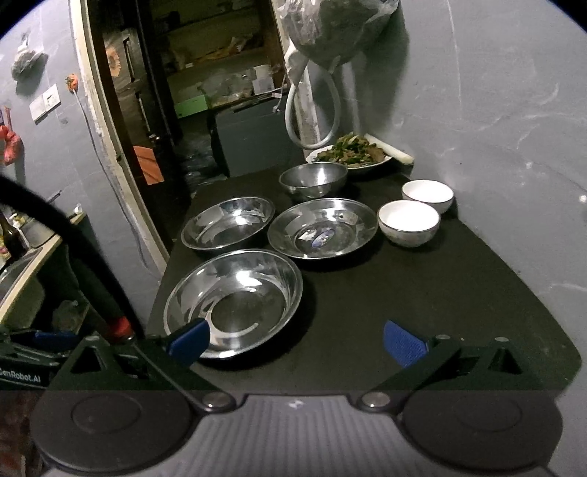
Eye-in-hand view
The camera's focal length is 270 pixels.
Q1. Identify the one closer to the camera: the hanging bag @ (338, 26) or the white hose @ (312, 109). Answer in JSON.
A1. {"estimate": "hanging bag"}

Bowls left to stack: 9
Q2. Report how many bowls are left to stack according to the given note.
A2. 9 bowls

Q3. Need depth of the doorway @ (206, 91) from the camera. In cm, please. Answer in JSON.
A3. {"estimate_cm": 174.9}

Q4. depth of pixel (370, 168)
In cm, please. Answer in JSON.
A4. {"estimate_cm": 52.5}

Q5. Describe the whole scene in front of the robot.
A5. Several shiny metal bowls and two small white bowls sit on a dark countertop beside a grey wall, with a plate of leafy greens at the far end. A doorway on the left opens onto a cluttered area with shelves, and a plastic bag hangs above the counter. The gripper's two blue-tipped fingers are visible at the bottom of the view.

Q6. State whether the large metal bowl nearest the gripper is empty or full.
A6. The nearest large metal bowl is empty.

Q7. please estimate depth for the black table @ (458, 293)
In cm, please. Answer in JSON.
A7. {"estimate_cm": 26.8}

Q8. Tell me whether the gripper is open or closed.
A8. The gripper is open.

